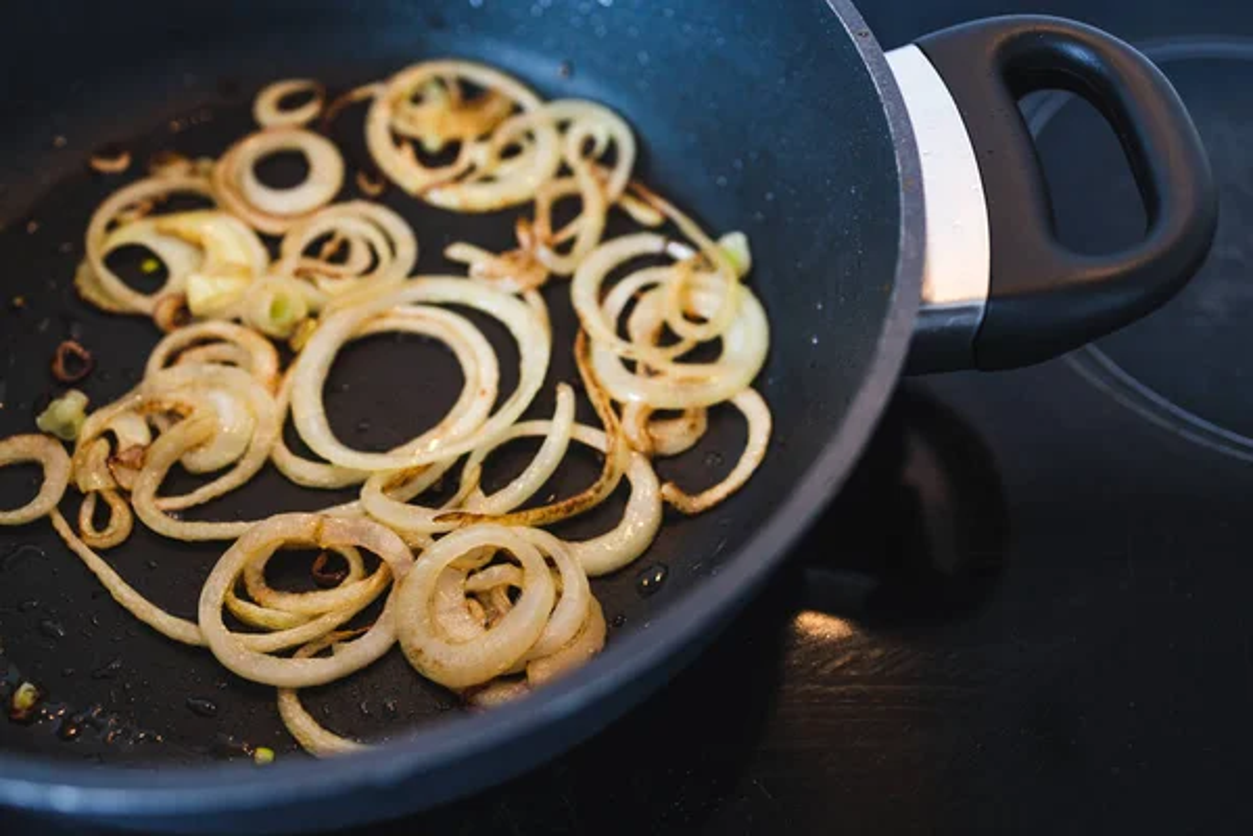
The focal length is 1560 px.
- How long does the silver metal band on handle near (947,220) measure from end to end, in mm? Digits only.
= 71
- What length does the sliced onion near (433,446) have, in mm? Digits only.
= 71
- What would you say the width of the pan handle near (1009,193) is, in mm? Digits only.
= 75
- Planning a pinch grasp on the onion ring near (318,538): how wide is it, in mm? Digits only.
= 52
